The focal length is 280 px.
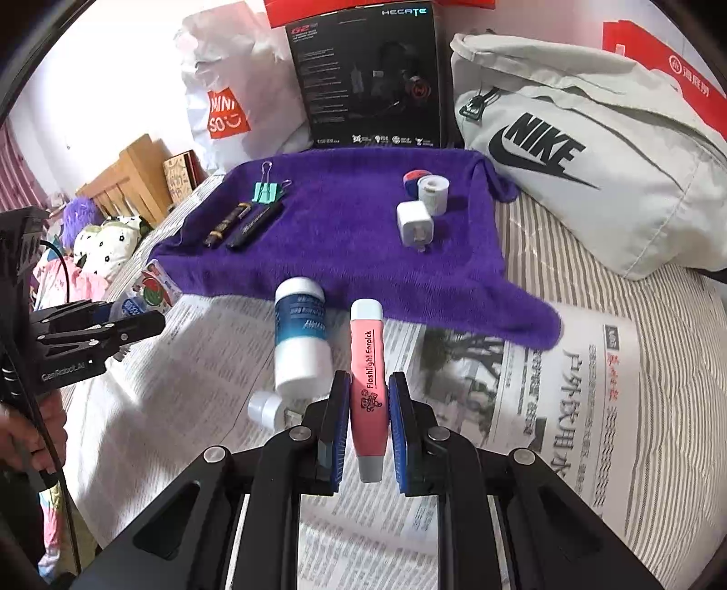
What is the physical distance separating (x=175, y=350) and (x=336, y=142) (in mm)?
381

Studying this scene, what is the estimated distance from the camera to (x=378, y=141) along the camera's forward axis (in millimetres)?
372

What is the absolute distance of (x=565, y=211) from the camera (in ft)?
0.708

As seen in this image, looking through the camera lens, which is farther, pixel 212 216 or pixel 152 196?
pixel 152 196

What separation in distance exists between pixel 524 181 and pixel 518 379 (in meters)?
0.219

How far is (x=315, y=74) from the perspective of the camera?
0.295 meters

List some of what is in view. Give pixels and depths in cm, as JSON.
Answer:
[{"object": "pink flashlight", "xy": [367, 363], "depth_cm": 12.3}, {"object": "white-and-blue bottle", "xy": [299, 340], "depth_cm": 16.0}]

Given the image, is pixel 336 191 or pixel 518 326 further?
pixel 336 191

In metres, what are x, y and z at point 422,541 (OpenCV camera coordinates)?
(0.028, 0.122, 0.107)

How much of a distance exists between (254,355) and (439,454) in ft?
0.542

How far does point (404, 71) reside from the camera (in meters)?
0.264

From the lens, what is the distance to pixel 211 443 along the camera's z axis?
15.5cm

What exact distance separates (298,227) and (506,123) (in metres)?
0.258

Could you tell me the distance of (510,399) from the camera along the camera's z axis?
15.2cm

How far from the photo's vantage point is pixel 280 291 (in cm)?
18.6

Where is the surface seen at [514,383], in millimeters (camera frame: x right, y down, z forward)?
(93, 48, 157)

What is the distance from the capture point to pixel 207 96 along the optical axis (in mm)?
296

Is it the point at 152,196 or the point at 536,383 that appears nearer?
the point at 536,383
